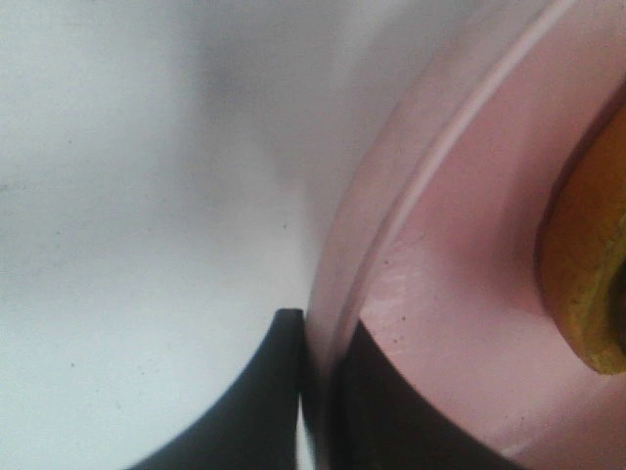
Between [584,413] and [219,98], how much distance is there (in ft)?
0.51

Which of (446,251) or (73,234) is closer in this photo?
(446,251)

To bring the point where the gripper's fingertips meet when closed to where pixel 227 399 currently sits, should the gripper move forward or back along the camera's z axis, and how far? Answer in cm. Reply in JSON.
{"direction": "back", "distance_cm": 4.3}

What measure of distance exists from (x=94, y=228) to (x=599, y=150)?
0.14 metres

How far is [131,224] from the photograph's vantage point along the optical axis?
152mm

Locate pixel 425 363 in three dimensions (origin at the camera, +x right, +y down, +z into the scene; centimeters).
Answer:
(3.0, 4.0, 13.2)

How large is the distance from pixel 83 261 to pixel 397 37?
0.13 m

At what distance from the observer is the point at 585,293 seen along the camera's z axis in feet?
0.41

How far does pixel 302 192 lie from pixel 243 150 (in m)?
0.03

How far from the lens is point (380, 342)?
123 millimetres

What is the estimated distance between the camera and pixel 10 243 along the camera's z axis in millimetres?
139

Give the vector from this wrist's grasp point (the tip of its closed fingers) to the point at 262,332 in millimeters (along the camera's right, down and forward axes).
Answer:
(-20, 14, 68)

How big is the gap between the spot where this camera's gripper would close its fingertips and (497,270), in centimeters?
5.3

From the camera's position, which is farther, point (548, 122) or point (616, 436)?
point (616, 436)

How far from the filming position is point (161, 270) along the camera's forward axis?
0.530 ft

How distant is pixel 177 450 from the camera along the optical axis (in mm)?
63

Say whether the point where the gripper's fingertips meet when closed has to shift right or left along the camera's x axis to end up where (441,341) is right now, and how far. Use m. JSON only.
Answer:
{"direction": "right", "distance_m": 0.034}

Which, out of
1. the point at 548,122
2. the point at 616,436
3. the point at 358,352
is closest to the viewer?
the point at 358,352

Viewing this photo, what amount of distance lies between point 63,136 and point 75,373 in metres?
0.08

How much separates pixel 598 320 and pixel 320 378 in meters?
0.08

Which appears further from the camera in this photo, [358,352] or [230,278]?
[230,278]

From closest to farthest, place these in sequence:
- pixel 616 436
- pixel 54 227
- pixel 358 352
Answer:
pixel 358 352, pixel 54 227, pixel 616 436

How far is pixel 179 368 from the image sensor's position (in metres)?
0.18

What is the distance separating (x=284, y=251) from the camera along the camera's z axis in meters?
0.18

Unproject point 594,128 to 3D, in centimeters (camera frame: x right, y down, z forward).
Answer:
(7.0, -2.2, 12.2)

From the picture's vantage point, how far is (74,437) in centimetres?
17.0

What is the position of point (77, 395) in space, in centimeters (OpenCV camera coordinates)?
(-7.9, 6.0, 16.5)
